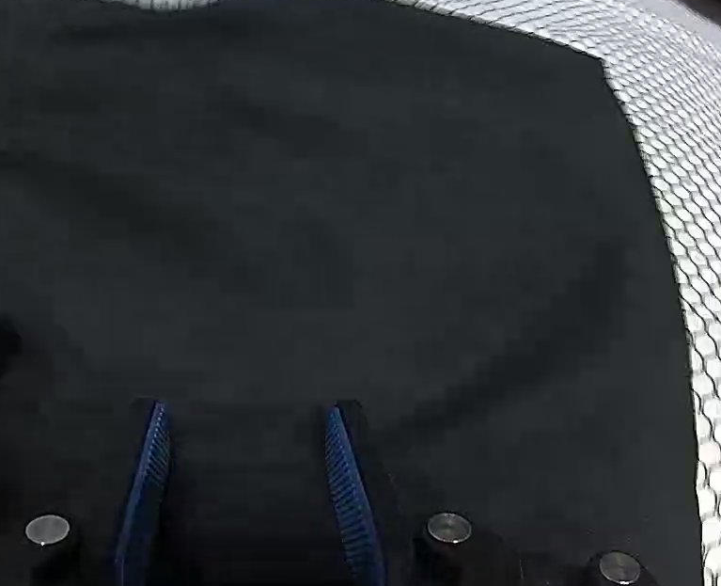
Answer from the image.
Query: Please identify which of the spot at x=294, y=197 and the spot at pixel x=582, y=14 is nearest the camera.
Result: The spot at x=294, y=197.
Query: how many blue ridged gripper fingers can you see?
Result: two of them
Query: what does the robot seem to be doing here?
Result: handling a piece of dark cloth
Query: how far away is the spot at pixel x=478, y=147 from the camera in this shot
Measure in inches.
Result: Roughly 7.1 inches.
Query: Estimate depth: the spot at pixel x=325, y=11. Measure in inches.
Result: 8.0 inches from the camera.
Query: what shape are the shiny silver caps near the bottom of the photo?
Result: round
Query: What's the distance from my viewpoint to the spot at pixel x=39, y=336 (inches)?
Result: Maybe 4.7 inches.
